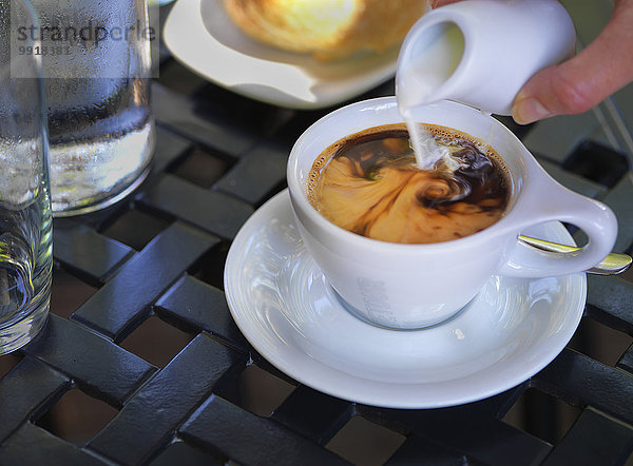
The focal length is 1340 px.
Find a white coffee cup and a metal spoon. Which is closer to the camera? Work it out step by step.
White coffee cup: at (452, 261), depth: about 52.5 cm
Metal spoon: at (599, 269), depth: about 59.1 cm
Depths: 52.5 < 59.1
Closer to the camera: white coffee cup
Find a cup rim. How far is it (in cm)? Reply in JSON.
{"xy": [375, 244], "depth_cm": 52.3}
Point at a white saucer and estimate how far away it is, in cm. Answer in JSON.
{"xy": [392, 355], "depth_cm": 55.3}
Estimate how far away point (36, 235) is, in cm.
57.0
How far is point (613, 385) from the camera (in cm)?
55.4
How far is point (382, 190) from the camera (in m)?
0.581
